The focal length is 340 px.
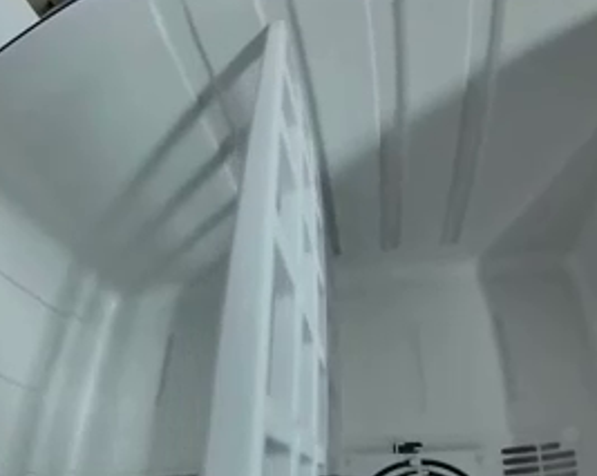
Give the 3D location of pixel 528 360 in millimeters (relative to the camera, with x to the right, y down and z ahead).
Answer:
(144, 69, 180)

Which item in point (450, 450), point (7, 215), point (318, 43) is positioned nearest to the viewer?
point (318, 43)

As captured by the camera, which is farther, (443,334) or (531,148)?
(443,334)

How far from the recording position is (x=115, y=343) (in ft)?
0.79

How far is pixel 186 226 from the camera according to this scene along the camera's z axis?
0.707 ft

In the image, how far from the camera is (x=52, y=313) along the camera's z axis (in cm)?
20.9

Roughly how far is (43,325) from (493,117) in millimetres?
305

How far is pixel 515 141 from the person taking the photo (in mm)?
162

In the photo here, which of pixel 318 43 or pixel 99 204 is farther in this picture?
pixel 99 204

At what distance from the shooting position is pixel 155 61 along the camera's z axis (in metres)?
0.14

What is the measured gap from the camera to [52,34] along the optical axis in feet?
0.40

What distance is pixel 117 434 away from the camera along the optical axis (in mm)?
189

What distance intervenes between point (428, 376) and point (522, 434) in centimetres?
6.5

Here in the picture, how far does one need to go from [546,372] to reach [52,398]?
337 millimetres

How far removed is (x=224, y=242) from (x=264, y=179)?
0.494 ft

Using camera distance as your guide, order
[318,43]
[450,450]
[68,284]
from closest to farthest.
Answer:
[318,43] → [450,450] → [68,284]

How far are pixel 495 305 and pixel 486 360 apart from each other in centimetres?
4.0

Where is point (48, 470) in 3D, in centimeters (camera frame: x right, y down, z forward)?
(-17.8, 15.8, 16.1)

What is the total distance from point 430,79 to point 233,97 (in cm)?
8.6

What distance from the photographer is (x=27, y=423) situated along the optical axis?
0.16m

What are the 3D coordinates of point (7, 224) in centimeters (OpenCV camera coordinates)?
(-19.4, -1.9, 18.3)

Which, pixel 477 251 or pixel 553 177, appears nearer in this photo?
pixel 553 177

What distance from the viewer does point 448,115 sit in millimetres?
156
